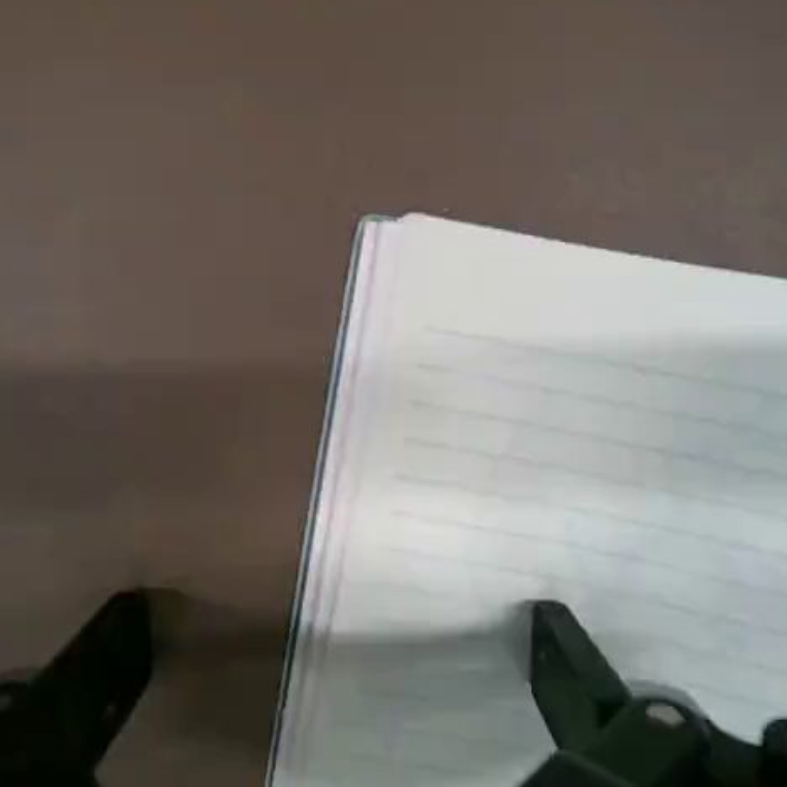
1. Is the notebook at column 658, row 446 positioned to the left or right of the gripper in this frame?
Right.
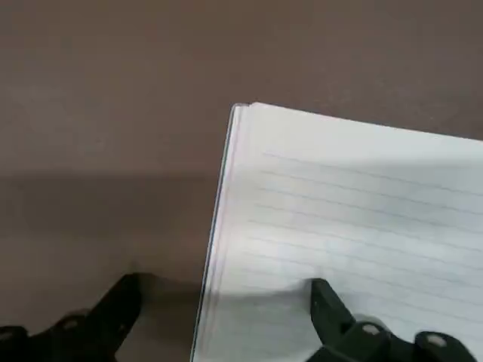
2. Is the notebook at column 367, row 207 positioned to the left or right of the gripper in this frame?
Right.
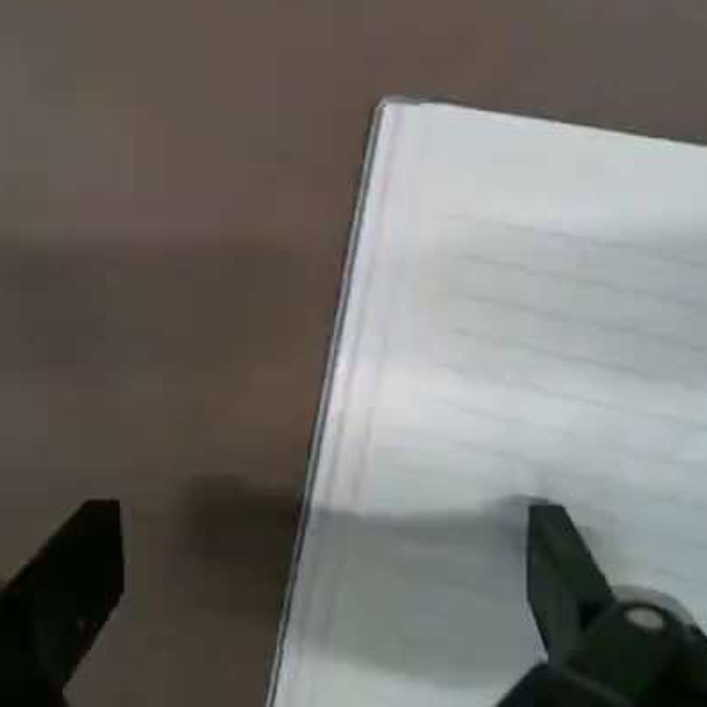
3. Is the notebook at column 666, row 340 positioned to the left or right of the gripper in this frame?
Right.
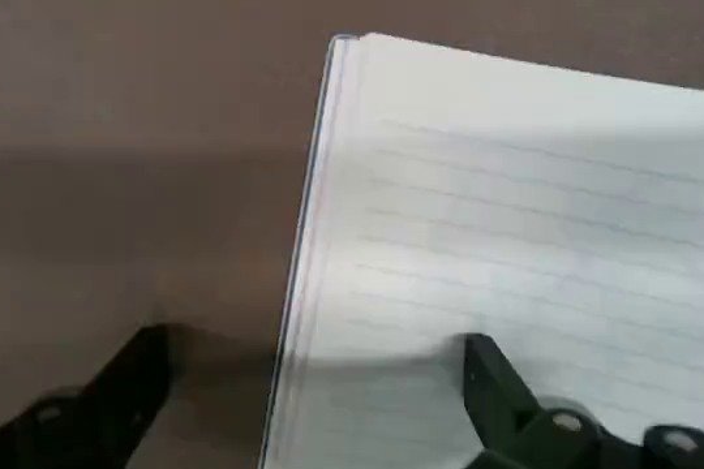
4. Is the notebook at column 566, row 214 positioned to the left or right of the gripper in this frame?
Right.
